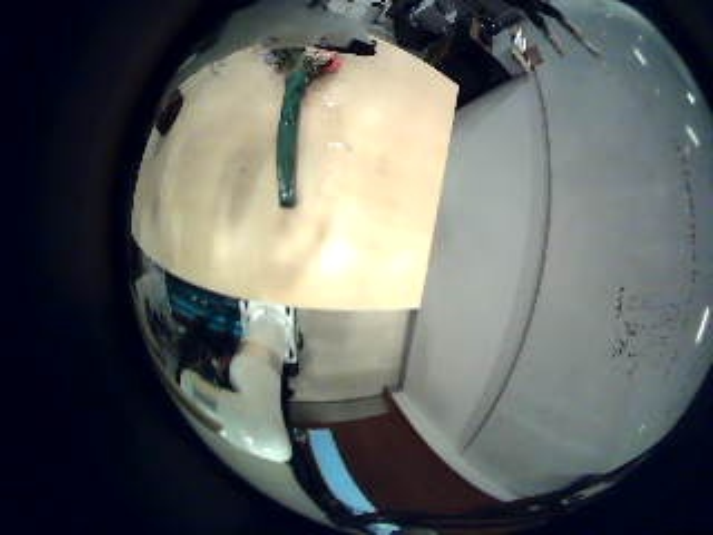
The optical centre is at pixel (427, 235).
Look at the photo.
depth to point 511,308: 65.4 cm.
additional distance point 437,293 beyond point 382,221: 67.3 cm.
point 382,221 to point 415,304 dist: 24.1 cm.
